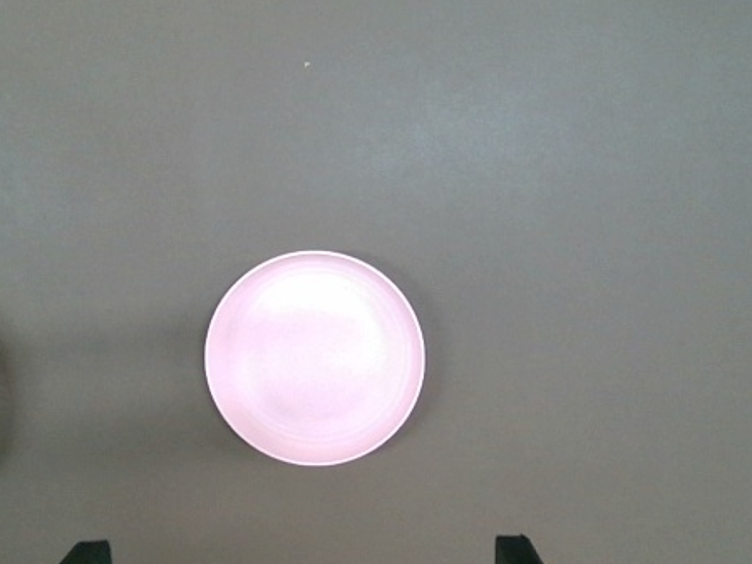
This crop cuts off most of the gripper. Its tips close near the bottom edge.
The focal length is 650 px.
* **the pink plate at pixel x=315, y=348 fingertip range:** 42.9 centimeters
